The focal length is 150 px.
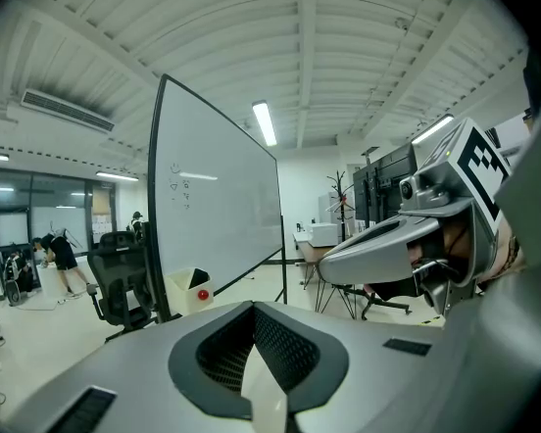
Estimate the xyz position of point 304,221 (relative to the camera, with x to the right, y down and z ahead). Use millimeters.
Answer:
(771, 119, 3349)

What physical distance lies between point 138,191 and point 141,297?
4013 millimetres

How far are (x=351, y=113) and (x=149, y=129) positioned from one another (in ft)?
12.47

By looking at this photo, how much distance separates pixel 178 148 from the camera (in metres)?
0.44

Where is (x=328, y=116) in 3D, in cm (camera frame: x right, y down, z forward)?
(115.3, -193.7, 251.1)

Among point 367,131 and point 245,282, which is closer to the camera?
point 245,282

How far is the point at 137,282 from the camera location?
87.7cm

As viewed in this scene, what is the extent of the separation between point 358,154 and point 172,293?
4031 millimetres

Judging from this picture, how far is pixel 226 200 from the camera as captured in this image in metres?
0.69

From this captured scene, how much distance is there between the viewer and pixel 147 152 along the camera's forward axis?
8.920 ft

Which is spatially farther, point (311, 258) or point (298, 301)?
point (298, 301)

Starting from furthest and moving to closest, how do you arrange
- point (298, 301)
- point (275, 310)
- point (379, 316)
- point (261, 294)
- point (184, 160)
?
1. point (261, 294)
2. point (298, 301)
3. point (379, 316)
4. point (184, 160)
5. point (275, 310)

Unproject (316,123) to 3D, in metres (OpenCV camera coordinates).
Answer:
(0.970, -1.919, 2.785)

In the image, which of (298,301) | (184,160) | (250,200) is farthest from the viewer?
(298,301)

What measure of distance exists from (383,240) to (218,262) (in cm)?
60.6

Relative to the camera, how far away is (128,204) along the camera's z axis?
3292 mm

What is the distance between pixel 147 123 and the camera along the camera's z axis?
1.87 metres

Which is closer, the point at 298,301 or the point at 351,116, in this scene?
the point at 298,301

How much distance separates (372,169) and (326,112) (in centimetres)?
163.5

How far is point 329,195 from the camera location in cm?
260.5

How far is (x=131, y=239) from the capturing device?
2.820 feet

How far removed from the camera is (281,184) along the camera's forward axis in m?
3.48

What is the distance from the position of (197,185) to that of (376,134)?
3.91m
